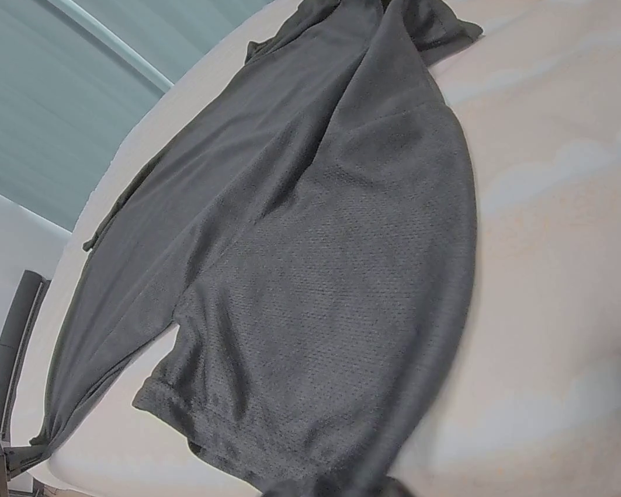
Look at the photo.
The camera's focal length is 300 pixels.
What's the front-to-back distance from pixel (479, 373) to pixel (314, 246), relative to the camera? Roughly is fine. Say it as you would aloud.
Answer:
Sixty millimetres
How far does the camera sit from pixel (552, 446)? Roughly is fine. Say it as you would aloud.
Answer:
Fifty-nine millimetres
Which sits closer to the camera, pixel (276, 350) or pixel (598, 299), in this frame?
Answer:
Pixel (598, 299)
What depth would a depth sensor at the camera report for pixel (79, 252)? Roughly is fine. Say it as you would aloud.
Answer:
Six hundred sixty-eight millimetres
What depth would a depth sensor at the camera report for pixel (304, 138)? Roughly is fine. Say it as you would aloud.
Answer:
One hundred eighty-six millimetres
